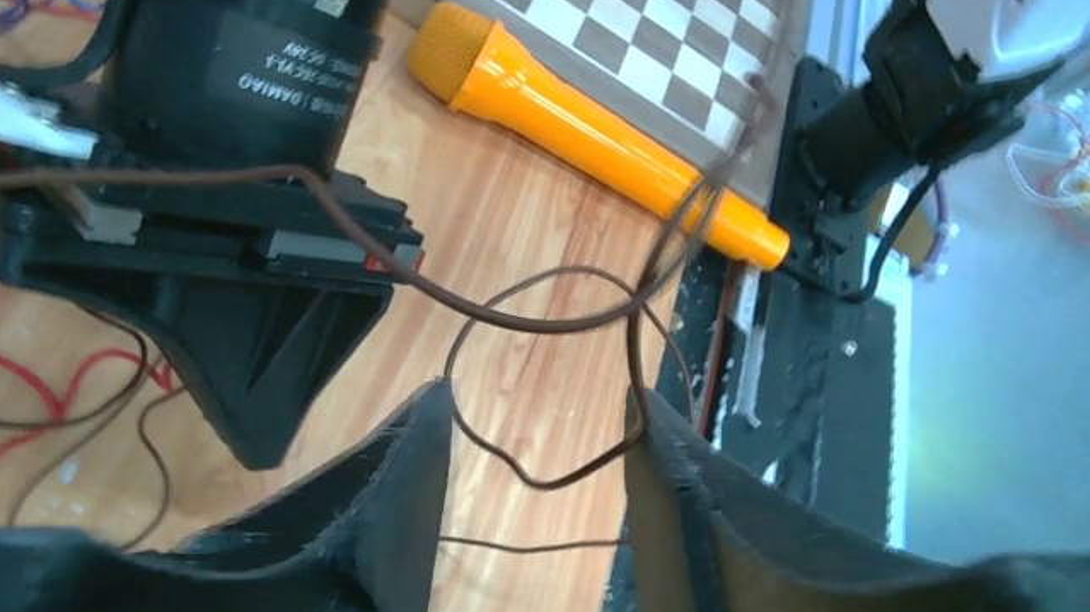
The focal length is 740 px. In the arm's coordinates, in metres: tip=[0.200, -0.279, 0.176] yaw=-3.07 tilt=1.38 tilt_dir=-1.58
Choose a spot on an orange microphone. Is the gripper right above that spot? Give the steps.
Orange microphone: at (473, 63)
Spot straight below the gripper: (370, 538)
Error right in the picture ≈ 0.015 m
Error up in the picture ≈ 0.213 m
Picture right, in the arm's axes = (cos(yaw), sin(yaw)) = (cos(-3.07), sin(-3.07)) = (-0.997, -0.072)
Picture up, in the arm's axes = (-sin(yaw), cos(yaw)) = (0.072, -0.997)
Move = error right * picture right + error up * picture up = 0.015 * (-0.997, -0.072) + 0.213 * (0.072, -0.997) = (0.000, -0.213) m
Goal = tip + move = (0.200, -0.279) + (0.000, -0.213) = (0.200, -0.492) m
Distance to move = sqrt(0.000^2 + (-0.213)^2) = 0.213 m
Lined up (within 0.02 m)? 0.213 >= 0.02, so no
